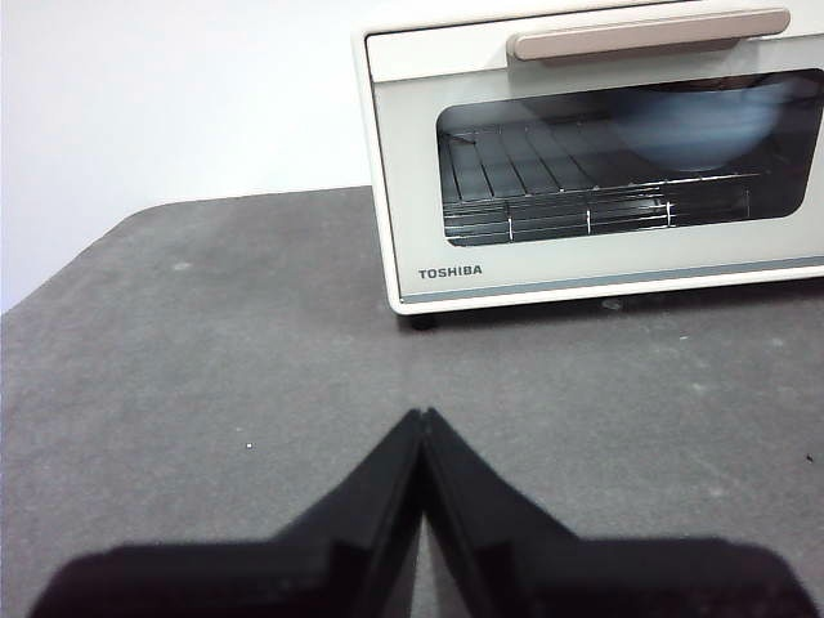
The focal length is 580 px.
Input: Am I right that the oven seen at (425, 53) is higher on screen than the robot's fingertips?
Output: Yes.
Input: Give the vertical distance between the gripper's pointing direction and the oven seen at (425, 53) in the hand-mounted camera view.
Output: 9.0 cm up in the tool frame.
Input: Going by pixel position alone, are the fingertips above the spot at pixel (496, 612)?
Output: Yes.
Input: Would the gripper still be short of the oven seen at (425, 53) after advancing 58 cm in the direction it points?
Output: No.
